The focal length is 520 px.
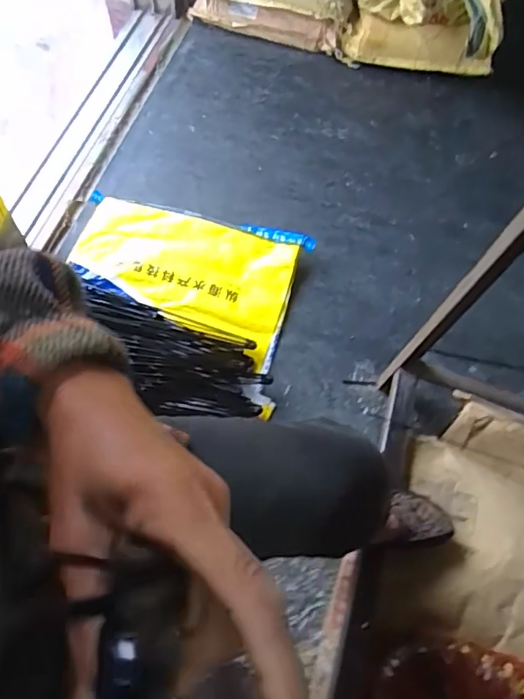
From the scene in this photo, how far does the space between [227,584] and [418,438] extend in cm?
90.3

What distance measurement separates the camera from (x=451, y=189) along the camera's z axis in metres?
1.39

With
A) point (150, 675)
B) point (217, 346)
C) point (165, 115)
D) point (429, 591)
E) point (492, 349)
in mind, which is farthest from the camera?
point (165, 115)

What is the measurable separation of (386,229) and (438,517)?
73.3 centimetres

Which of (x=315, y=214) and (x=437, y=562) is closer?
(x=437, y=562)

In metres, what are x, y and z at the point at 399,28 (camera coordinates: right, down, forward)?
(0.388, -0.924, 1.455)

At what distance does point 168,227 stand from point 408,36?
90.8 cm

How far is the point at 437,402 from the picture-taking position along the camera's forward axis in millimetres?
1171

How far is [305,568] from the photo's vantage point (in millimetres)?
1005

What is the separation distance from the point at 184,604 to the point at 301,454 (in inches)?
11.16

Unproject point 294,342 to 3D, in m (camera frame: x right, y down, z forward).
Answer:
(0.066, -0.021, 1.169)

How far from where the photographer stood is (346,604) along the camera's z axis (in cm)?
93.1

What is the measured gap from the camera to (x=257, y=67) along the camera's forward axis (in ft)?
5.12

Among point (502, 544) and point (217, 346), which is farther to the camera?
point (217, 346)

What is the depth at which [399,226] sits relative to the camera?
53.13 inches

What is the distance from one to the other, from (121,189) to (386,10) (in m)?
0.90

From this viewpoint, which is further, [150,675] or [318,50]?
[318,50]

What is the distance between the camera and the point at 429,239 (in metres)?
1.33

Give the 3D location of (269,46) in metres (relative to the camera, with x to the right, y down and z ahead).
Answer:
(0.022, -0.968, 1.578)

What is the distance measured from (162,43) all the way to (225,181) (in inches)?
24.57

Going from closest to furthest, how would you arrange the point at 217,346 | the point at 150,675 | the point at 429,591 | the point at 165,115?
the point at 150,675
the point at 429,591
the point at 217,346
the point at 165,115

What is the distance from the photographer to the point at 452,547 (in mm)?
924

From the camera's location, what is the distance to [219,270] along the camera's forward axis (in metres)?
1.21
